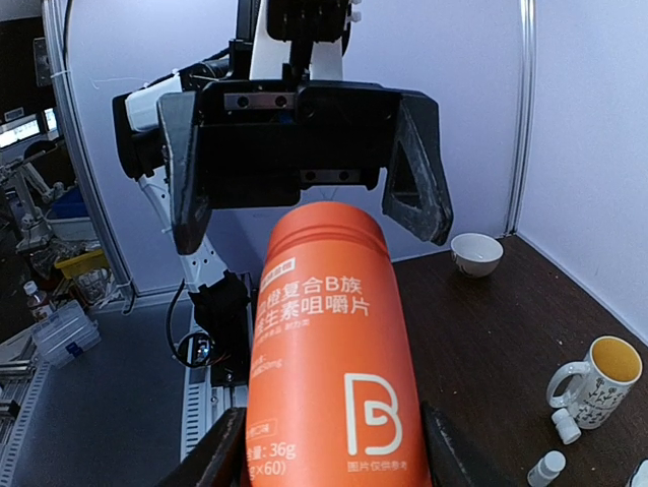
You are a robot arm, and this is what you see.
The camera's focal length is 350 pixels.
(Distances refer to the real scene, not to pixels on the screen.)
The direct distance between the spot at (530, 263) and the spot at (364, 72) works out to fifty-eight centimetres.
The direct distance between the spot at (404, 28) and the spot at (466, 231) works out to fifty-four centimetres.
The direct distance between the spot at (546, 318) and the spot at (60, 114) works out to one hundred three centimetres.
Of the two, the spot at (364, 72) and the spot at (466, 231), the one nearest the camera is the spot at (364, 72).
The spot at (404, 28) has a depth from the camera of fifty-nine centimetres.
